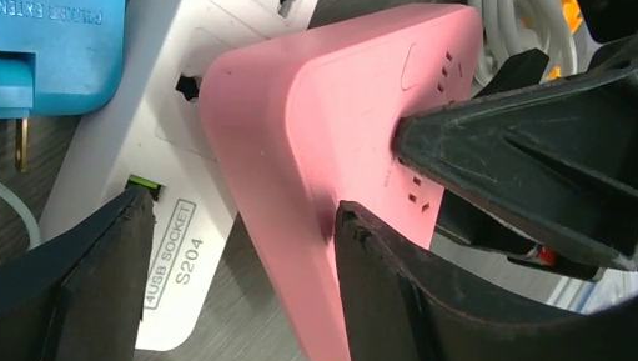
The distance between the lens and the surface at 626,211 is 19 cm.
By my estimate, the surface at 135,110 is 14 cm from the camera.
Straight-line distance, the surface at 126,345 to the surface at 626,211: 16 cm.
The surface at 337,194 lies at a distance from the surface at 135,110 of about 6 cm.
The range from the camera to the surface at 145,90 is 14 cm.
Relative to the camera, the surface at 126,345 sits at a depth of 12 cm.
